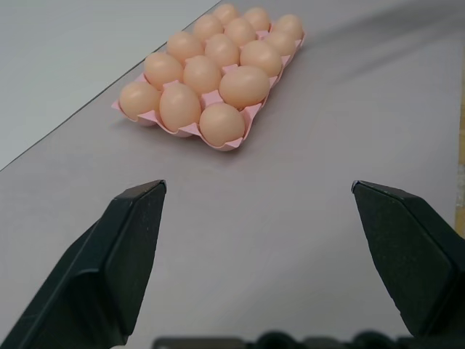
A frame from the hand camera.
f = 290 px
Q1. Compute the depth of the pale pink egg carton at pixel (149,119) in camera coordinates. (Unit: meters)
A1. 0.257

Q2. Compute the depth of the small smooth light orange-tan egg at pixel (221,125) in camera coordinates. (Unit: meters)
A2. 0.244

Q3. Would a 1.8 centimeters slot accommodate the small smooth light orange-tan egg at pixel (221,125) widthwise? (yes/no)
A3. No.

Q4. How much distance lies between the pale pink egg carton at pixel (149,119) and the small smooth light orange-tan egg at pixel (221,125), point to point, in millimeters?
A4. 67

